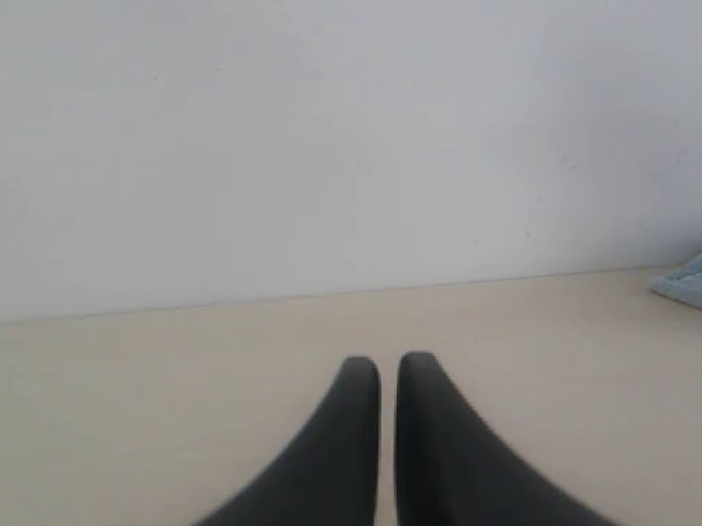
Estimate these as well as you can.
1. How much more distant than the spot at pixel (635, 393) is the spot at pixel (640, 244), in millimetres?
202
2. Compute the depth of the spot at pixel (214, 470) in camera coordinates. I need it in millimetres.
467
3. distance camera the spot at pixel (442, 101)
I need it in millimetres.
640
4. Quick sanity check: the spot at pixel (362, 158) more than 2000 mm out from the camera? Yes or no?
No.
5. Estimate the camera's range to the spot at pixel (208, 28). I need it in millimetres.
616
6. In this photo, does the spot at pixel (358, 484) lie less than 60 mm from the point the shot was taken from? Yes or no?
No.
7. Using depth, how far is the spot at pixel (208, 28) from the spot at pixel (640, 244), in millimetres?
465
